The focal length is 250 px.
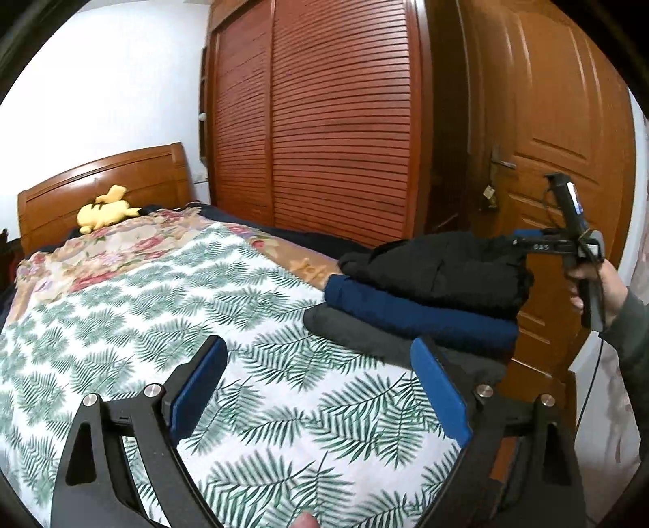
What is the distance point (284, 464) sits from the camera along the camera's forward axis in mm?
256

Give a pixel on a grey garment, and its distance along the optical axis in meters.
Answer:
[357, 333], 0.413 meters

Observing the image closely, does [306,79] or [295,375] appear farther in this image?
[306,79]

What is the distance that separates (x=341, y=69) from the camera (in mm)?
587

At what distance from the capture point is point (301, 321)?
1.717 ft

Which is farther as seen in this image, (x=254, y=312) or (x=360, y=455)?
(x=254, y=312)

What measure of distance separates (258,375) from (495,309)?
1.287 ft

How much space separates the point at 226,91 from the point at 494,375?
5.284 ft

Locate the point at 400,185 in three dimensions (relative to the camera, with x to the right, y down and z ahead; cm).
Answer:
(22.4, -24.8, 64.0)

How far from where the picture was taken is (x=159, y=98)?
3.914 ft

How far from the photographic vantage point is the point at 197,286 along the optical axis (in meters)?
0.641

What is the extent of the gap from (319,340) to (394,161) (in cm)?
50.8

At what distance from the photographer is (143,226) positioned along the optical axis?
113.9 centimetres

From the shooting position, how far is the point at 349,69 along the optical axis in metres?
0.571

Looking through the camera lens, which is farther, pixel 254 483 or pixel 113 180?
pixel 113 180

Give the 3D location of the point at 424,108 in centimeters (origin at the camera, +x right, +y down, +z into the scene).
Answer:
(26.7, -42.1, 49.5)

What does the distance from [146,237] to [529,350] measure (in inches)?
85.54

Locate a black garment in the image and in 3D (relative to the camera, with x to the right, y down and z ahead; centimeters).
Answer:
[438, 264], at (19.5, -1.7, 37.8)

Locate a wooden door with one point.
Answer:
[548, 122]

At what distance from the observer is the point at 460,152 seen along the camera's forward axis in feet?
2.494

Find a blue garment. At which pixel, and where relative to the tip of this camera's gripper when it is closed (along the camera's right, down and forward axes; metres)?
(406, 313), offset (0.133, 0.024, 0.232)

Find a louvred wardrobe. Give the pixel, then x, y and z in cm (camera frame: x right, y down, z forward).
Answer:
(325,122), at (2.0, -50.2, 72.0)

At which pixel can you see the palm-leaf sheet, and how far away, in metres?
(162, 305), 0.565 metres
